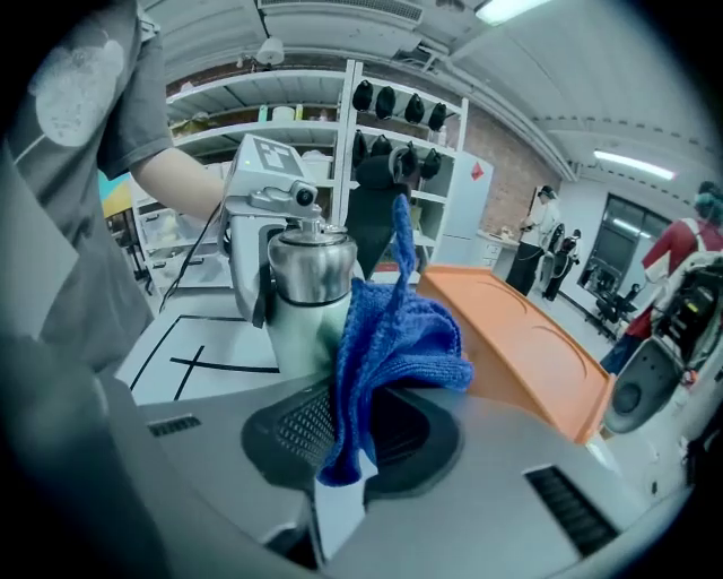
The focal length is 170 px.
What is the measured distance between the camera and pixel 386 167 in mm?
507

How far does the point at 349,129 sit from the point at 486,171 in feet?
4.593

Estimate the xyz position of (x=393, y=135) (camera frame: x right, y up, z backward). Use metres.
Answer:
(0.257, 1.151, -1.035)

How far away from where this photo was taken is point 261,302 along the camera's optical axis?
9.0 centimetres

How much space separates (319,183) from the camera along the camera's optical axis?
116.0 cm

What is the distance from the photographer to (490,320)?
14.9 centimetres

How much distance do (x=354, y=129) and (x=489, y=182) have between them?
1.463 meters

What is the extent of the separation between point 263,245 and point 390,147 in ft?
4.494

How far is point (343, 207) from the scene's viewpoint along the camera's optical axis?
50.42 inches

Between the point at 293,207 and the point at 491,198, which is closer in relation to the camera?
the point at 293,207

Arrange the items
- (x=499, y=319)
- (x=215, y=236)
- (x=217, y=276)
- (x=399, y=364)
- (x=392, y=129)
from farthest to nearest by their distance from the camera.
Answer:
(x=392, y=129) > (x=217, y=276) > (x=215, y=236) > (x=499, y=319) > (x=399, y=364)

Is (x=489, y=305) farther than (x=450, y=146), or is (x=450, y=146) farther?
(x=450, y=146)

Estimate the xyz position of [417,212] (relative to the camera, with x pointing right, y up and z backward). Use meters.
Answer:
(0.581, 0.755, -1.601)

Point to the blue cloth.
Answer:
[389, 338]

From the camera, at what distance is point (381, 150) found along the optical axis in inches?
40.70

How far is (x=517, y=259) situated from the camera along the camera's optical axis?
1.747m

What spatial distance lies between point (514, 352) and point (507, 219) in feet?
11.521

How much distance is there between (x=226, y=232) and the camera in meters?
0.144
